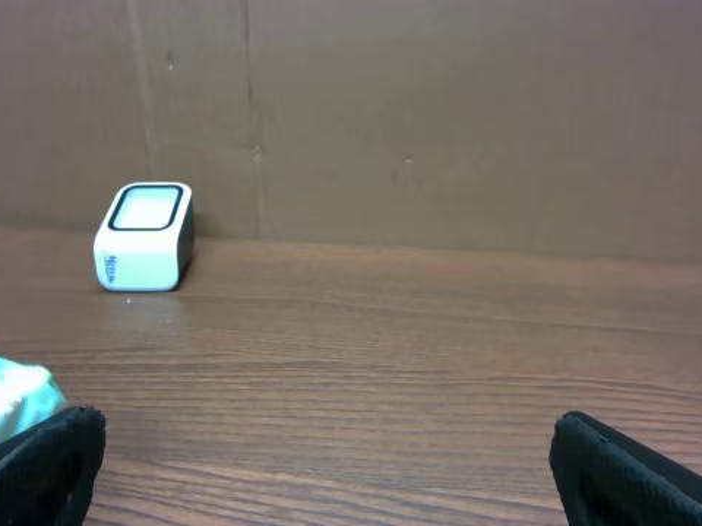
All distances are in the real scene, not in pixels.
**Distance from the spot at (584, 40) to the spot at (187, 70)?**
~0.445 m

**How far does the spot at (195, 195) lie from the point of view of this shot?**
~0.629 m

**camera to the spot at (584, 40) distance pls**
~0.505 m

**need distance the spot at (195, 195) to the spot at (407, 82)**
~0.309 m

